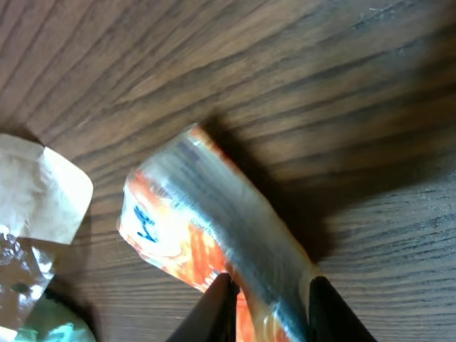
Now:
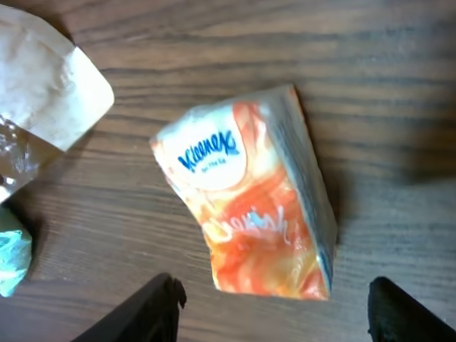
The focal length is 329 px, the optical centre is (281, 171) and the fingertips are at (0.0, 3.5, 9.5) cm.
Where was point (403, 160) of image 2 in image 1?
[365, 159]
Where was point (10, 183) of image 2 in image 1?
[34, 287]
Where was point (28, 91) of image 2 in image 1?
[15, 202]
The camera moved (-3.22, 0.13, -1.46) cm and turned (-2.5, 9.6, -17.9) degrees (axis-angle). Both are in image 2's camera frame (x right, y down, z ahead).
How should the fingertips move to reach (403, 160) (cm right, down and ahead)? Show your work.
Match in image 1: (365, 159)
Lens distortion: small
Corrected for the turn = (365, 159) rotated by (2.5, -9.6, 17.9) degrees = (311, 163)
Shift in x = 311 − 403 = -92 px
Pixels from centre = 311 − 281 = 30 px
Depth = (focal length × move right − pixels from centre × move ahead) / shift = (329 × (-3.22) − 30 × (-1.46)) / (-92) = (-1059.38 − (-43.8)) / (-92) = -1015.58 / (-92) = 11.0 cm
Right of the camera = (x − centre x) × depth / focal length = (403 − 281) × 11.0 / 329 = 4.1 cm
Down from the camera = (y − centre y) × depth / focal length = (160 − 171) × 11.0 / 329 = -0.4 cm
Offset = (right, down, depth) − fingertips = (4.1, -0.4, 11.0) − (0.0, 3.5, 9.5) = (4.1, -3.9, 1.5) cm
Between the fingers? no
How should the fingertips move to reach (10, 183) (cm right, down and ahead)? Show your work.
Match in image 1: (34, 287)
Lens distortion: small
Corrected for the turn = (34, 287) rotated by (2.5, -9.6, 17.9) degrees = (-89, 186)
Shift in x = -89 − 10 = -99 px
Pixels from centre = -89 − 281 = -370 px
Depth = (focal length × move right − pixels from centre × move ahead) / shift = (329 × (-3.22) − (-370) × (-1.46)) / (-99) = (-1059.38 − 540.2) / (-99) = -1599.58 / (-99) = 16.2 cm
Right of the camera ≈ -13.6 cm
Down from the camera ≈ 0.6 cm
Offset = (right, down, depth) − fingertips = (-13.6, 0.6, 16.2) − (0.0, 3.5, 9.5) = (-13.6, -2.9, 6.7) cm
Between the fingers? no
